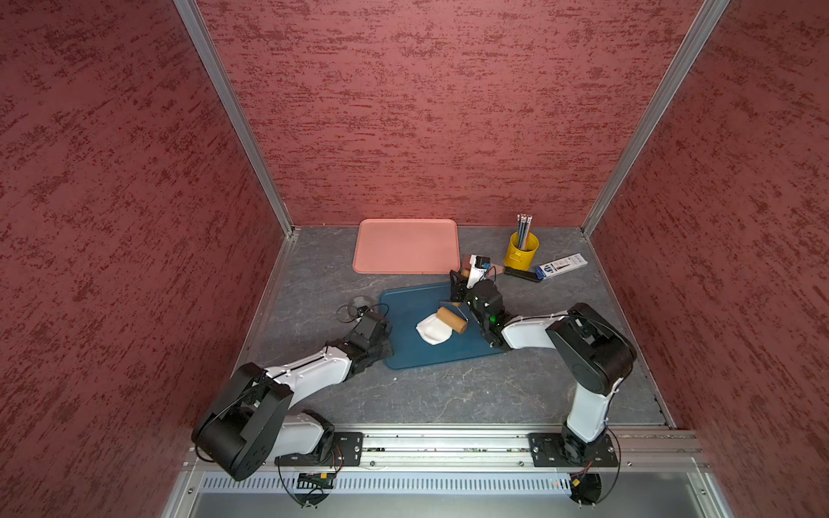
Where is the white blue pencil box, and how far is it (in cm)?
(550, 269), 109.6 cm
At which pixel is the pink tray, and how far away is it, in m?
(382, 245), 1.179 m
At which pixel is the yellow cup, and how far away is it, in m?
(517, 259), 1.042 m
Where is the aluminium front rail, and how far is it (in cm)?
(650, 450), 76.8 cm
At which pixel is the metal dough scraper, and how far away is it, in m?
(533, 275), 1.079 m
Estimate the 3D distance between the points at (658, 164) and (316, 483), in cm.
123.5
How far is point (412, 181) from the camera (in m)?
1.10
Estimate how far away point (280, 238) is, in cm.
124.9
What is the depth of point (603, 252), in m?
1.18
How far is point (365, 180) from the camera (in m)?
1.10
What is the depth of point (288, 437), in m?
0.54
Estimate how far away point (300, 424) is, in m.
0.59
